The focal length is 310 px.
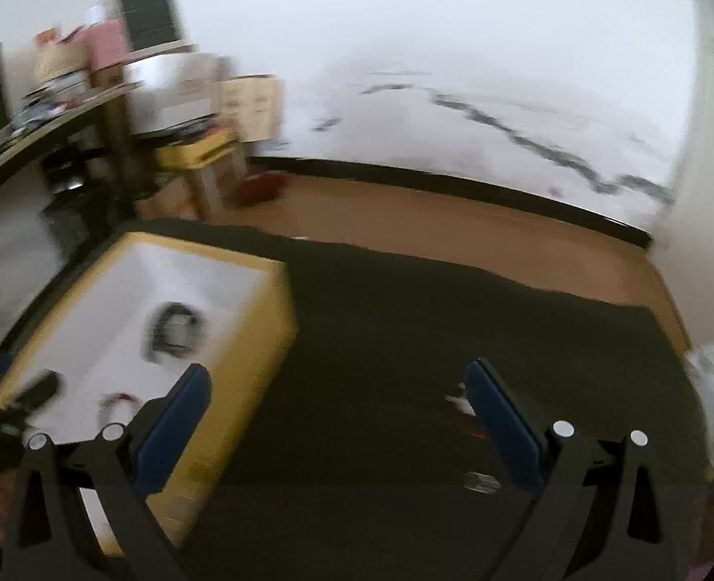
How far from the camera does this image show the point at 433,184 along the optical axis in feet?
4.870

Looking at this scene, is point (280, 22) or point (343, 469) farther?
point (280, 22)

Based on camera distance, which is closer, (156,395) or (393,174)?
(156,395)

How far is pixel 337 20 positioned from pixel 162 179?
42.22 inches

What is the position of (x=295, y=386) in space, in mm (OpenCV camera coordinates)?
(-65, 104, 323)

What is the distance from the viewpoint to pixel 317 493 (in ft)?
0.800

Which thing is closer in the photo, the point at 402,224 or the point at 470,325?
the point at 470,325

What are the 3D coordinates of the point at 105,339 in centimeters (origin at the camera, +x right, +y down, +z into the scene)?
(-33.4, 7.0, 31.6)

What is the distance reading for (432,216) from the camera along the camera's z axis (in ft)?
4.461

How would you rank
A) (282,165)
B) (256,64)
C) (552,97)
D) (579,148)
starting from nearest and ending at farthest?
(552,97) < (579,148) < (256,64) < (282,165)

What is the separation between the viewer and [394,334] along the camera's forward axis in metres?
0.374

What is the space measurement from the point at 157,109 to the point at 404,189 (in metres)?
1.231

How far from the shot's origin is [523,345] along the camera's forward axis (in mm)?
358

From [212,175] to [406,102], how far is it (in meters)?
0.947

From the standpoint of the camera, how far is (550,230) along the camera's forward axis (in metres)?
1.329

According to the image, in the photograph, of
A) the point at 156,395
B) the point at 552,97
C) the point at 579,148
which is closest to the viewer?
the point at 156,395

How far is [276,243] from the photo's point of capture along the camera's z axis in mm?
499

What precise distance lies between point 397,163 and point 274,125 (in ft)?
2.171

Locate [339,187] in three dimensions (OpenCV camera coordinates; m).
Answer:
(-0.087, -0.522, 1.534)

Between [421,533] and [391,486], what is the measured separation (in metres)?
0.057

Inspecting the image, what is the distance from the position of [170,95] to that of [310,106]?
2.260 ft

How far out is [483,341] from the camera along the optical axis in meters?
0.365

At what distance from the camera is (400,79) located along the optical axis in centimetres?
116.6
